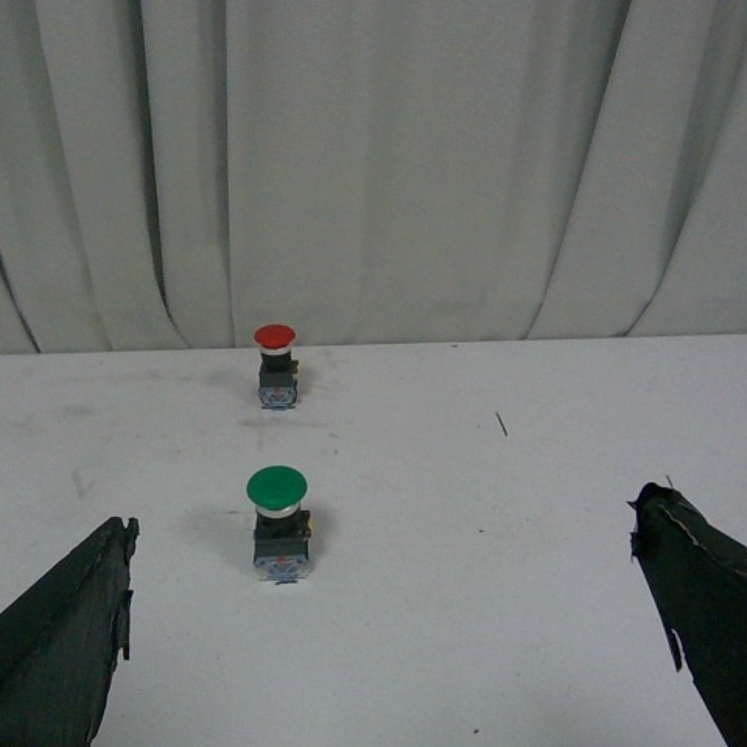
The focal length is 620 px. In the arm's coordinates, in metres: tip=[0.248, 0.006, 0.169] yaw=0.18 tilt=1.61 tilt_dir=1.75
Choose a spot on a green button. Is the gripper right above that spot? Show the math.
Green button: at (274, 489)
Going straight down, the gripper lands: below the image
Gap right in the image: about -0.035 m
Gap up in the image: about 0.233 m
Image right, in the arm's axes = (cos(yaw), sin(yaw)) = (cos(0.18), sin(0.18)) = (0.984, 0.179)
Image up, in the arm's axes = (-sin(yaw), cos(yaw)) = (-0.179, 0.984)
Move = gap right * image right + gap up * image up = -0.035 * (0.984, 0.179) + 0.233 * (-0.179, 0.984) = (-0.076, 0.223) m
Goal = tip + move = (0.248, 0.006) + (-0.076, 0.223) = (0.172, 0.229) m
Distance to move = sqrt((-0.076)^2 + 0.223^2) = 0.236 m
Lined up (within 0.02 m)? 0.236 >= 0.02, so no
